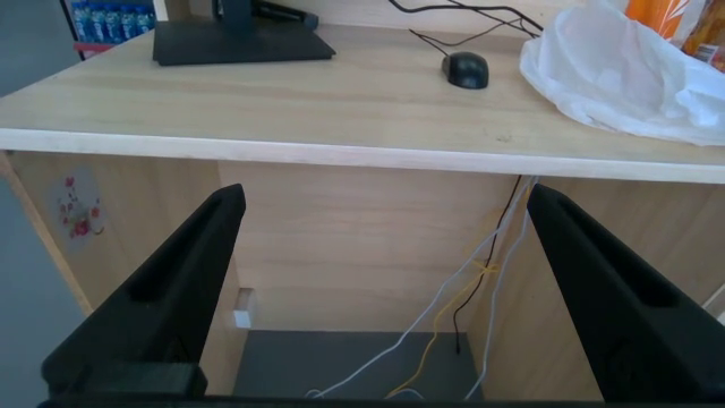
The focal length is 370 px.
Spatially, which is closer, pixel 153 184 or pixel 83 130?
pixel 83 130

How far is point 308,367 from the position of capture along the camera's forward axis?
1.15m

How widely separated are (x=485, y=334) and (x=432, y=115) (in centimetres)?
92.2

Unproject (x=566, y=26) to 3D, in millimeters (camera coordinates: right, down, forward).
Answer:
(242, -220, 431)

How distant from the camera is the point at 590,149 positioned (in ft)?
1.11

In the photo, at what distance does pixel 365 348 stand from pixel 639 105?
1.04 meters

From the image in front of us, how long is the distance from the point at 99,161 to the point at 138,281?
46.1 centimetres

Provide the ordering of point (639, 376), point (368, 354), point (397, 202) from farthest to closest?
point (368, 354) > point (397, 202) > point (639, 376)

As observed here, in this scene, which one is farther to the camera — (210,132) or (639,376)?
(210,132)

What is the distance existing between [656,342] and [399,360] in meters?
1.19

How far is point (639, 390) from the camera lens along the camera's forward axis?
0.08m

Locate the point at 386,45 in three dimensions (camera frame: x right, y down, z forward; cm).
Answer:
(4.2, -26.8, 59.2)

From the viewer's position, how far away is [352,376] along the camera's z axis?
1142 mm

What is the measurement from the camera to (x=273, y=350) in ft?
3.88

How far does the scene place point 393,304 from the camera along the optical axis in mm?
1176

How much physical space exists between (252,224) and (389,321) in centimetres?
56.7

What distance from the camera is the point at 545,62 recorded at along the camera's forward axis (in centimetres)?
43.1

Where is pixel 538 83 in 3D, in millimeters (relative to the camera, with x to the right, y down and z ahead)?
(206, -151, 426)

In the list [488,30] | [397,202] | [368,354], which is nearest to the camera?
[488,30]

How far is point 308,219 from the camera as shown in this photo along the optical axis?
0.95m

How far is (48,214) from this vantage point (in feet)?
1.35

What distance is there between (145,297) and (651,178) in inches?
15.66

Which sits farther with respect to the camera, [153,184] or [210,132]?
[153,184]
